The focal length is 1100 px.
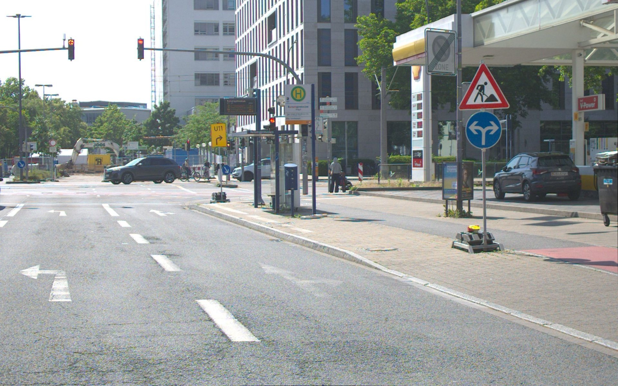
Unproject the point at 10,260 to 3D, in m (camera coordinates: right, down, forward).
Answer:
(-4.70, 1.12, 17.51)

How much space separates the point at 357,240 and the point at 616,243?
506 cm

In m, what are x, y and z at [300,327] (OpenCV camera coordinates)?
(-0.06, 1.32, 10.58)

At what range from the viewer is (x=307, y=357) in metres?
8.96

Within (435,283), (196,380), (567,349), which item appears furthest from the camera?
(435,283)

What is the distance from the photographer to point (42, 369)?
27.1 feet

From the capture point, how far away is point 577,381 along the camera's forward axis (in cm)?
806

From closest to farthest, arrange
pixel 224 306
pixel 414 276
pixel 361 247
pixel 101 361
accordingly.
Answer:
pixel 101 361 → pixel 224 306 → pixel 414 276 → pixel 361 247

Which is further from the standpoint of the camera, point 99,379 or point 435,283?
point 435,283

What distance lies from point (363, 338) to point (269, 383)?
2.27 meters

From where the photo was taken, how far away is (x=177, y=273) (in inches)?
615

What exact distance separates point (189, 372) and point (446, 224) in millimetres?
16896

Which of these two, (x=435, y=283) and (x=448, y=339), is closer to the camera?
(x=448, y=339)

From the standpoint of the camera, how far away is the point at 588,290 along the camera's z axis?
13.1m

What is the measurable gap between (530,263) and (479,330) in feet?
19.3

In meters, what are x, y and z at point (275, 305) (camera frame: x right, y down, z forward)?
(-0.35, 1.28, 12.18)

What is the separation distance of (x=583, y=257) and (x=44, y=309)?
28.0 ft

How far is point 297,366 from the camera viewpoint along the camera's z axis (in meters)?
8.56

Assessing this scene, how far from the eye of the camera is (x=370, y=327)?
1059 cm

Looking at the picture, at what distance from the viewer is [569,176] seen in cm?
3421

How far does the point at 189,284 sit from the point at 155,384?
251 inches

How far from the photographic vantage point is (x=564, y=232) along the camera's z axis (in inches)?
837

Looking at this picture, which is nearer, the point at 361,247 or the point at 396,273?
the point at 396,273
